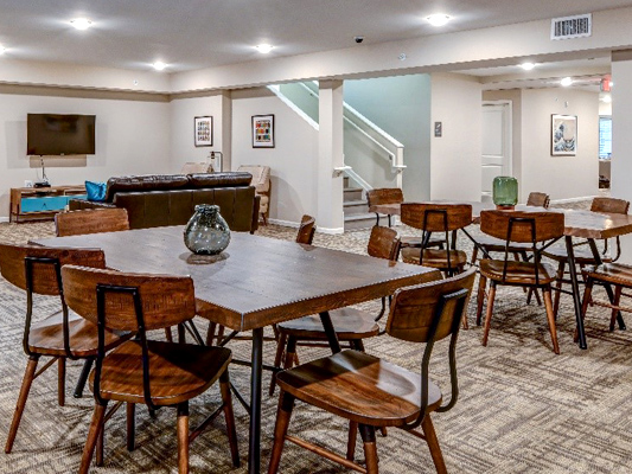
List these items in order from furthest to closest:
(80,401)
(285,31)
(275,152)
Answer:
(275,152) → (285,31) → (80,401)

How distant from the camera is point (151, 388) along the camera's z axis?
1.96 meters

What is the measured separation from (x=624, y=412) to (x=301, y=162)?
688cm

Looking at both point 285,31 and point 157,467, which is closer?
point 157,467

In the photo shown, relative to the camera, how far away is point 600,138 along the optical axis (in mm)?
16031

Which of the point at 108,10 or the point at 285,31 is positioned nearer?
the point at 108,10

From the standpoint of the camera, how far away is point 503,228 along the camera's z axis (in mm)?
3941

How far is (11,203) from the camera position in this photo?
9.69 m

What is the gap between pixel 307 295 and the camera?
202 cm

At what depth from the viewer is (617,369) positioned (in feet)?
12.2

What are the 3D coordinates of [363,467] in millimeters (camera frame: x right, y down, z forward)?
(147, 738, 2213)

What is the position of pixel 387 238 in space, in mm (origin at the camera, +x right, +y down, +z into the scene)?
(293, 7, 2924)

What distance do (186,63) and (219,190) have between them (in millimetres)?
3240

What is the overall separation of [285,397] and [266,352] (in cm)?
155

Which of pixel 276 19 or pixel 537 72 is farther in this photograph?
pixel 537 72

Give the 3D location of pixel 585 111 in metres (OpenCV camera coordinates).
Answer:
(5.17, -2.43, 13.91)

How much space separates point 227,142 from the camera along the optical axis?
415 inches

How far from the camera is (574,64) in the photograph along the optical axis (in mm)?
9664

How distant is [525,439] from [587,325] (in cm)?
206

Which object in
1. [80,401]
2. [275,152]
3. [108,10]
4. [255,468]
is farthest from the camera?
[275,152]

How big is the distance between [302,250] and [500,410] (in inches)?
43.4

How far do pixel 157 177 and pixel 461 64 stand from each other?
3.31 meters

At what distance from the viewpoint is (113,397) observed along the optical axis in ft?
6.36
